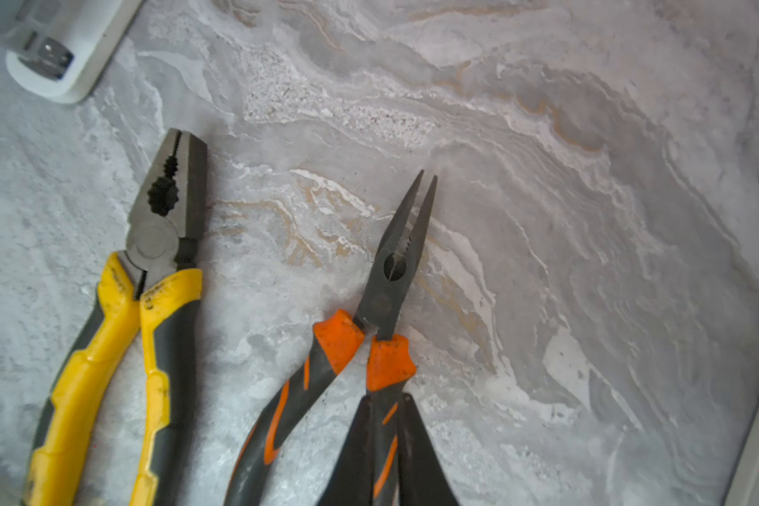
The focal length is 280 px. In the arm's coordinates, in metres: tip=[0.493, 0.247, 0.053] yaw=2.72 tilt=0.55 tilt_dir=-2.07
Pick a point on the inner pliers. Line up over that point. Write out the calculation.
Inner pliers: pixel (150, 284)
Going straight down, the gripper lands at: (389, 390)
Offset right in the image ≈ -0.096 m
Offset up in the image ≈ 0.039 m
Image right, in the arm's axes = (cos(yaw), sin(yaw)) = (cos(2.72), sin(2.72)) = (-0.912, 0.409)
Image up, in the arm's axes = (-sin(yaw), cos(yaw)) = (-0.409, -0.912)
Move = offset right * image right + offset up * image up = -0.096 * (-0.912, 0.409) + 0.039 * (-0.409, -0.912) = (0.072, -0.075) m
Target = tip + move = (0.493, 0.247) + (0.072, -0.075) = (0.565, 0.172) m
Distance to move = sqrt(0.072^2 + (-0.075)^2) = 0.104 m
Lined up before the move (within 0.02 m)? 0.104 >= 0.02, so no
